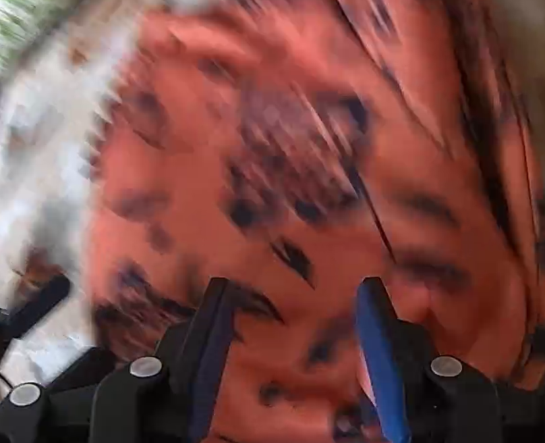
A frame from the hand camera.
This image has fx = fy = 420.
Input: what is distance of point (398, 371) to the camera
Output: About 3.2 inches.
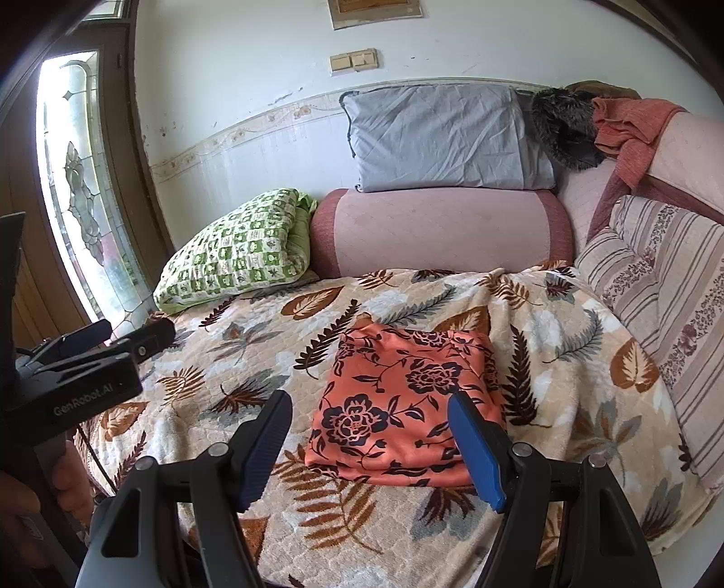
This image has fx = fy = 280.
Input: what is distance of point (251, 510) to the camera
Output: About 10.7 inches.
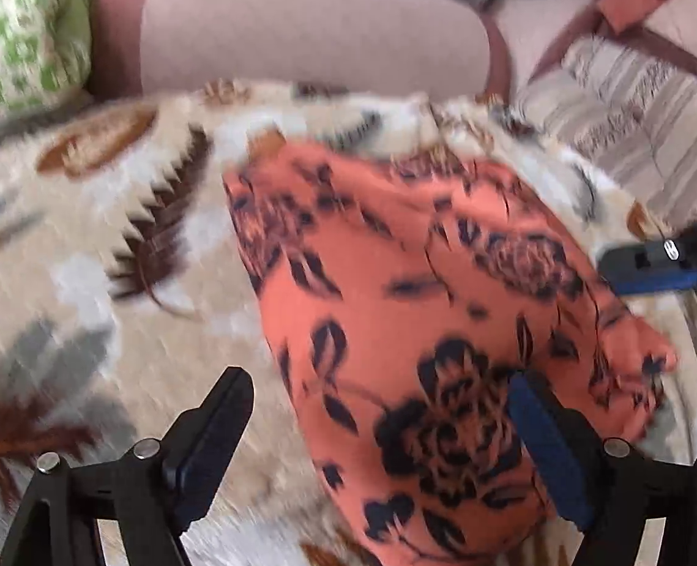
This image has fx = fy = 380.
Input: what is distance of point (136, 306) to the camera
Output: About 8.0 inches.
